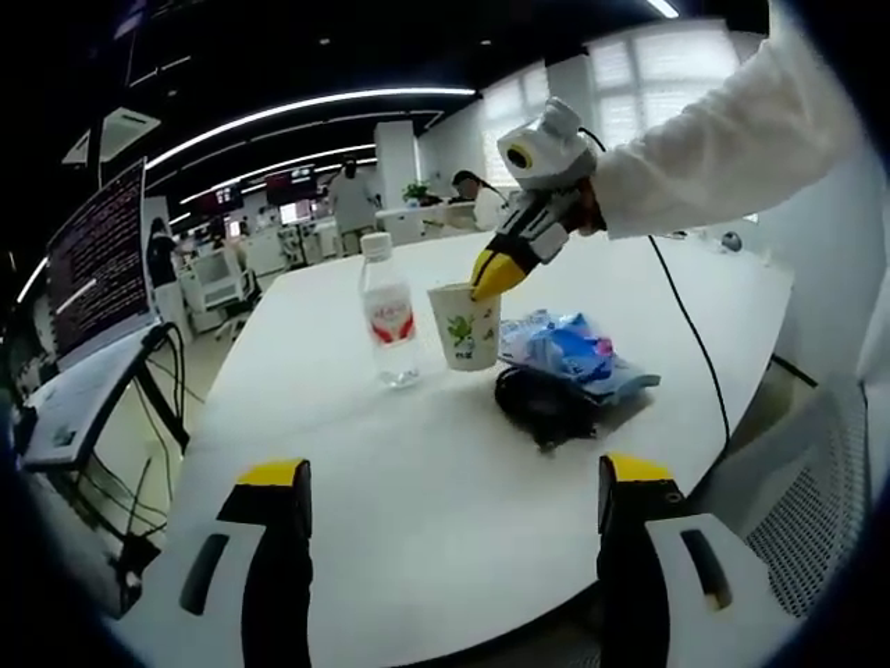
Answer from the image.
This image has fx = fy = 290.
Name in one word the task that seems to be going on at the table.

grasping

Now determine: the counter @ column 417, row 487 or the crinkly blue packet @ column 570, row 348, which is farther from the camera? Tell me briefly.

The crinkly blue packet is the more distant one.

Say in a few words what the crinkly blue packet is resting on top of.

a black item on the table

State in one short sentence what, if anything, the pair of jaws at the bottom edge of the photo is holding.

The jaws at the bottom edge are open and holding nothing.

